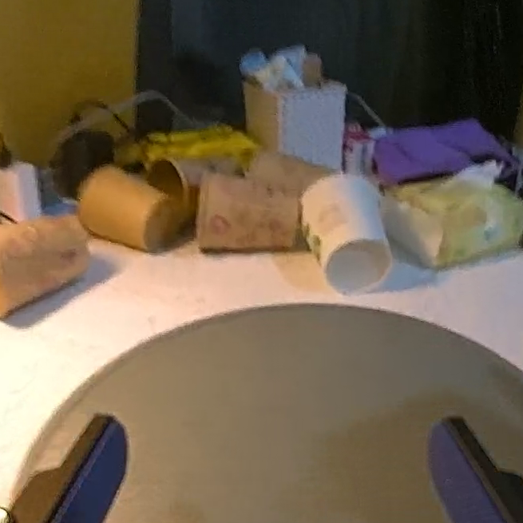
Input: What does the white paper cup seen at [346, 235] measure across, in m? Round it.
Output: 0.06 m.
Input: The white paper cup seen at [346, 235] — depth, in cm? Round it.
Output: 35 cm.
